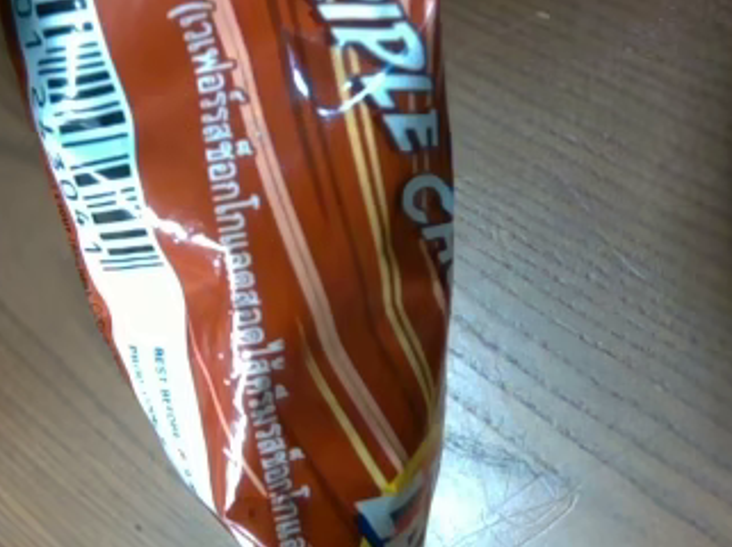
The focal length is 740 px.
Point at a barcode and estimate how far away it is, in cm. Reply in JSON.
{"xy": [80, 99], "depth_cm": 4.9}
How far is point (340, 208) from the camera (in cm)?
5.0
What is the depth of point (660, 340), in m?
0.198
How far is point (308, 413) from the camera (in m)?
0.053
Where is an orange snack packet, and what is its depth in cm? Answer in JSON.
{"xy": [226, 30], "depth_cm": 4.7}
